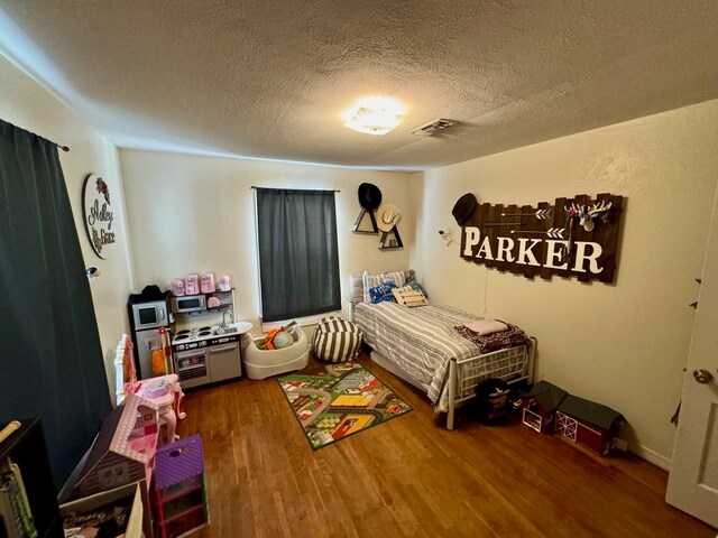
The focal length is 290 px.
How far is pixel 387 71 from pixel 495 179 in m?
2.05

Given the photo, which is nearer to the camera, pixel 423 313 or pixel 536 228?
pixel 536 228

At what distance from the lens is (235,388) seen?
9.80 ft

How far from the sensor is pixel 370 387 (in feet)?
9.73

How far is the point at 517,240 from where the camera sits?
2.72 m

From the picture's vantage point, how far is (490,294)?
10.1 ft

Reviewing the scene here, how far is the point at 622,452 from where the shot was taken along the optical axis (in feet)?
6.90

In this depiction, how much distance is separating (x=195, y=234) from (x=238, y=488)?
7.74 ft

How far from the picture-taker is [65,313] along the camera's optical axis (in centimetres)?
132

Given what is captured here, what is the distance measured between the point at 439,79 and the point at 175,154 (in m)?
2.74

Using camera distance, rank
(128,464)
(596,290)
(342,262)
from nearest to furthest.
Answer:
1. (128,464)
2. (596,290)
3. (342,262)

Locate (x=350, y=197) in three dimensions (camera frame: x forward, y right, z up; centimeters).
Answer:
(386, -11, 94)

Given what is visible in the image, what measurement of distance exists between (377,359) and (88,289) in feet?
9.01

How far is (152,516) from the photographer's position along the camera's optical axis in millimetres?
1422

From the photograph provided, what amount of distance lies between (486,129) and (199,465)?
9.18 feet

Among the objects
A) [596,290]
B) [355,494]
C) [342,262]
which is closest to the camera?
[355,494]

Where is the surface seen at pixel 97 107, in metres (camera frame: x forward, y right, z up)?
(1.72, -1.55, 0.96)

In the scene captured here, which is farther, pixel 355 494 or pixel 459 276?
pixel 459 276

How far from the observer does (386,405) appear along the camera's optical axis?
2672 mm

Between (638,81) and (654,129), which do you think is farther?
(654,129)

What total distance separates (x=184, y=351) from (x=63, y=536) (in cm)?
208

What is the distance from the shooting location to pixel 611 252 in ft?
6.84

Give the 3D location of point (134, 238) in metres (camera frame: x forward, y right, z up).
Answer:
(2.86, -2.20, 0.30)
